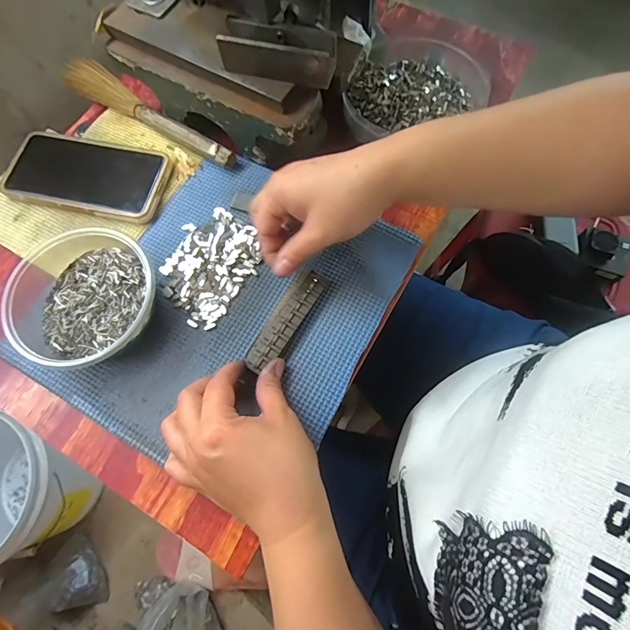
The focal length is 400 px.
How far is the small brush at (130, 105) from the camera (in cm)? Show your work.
Edge pixels: (69, 62), (229, 167)
Physical size across the view ≈ 19.8 cm
Apparent size = √((229 − 69)² + (167 − 62)²) = 191 px
Distance = focal length × physical size / apparent size = 400 × 19.8 / 191 = 41.5 cm
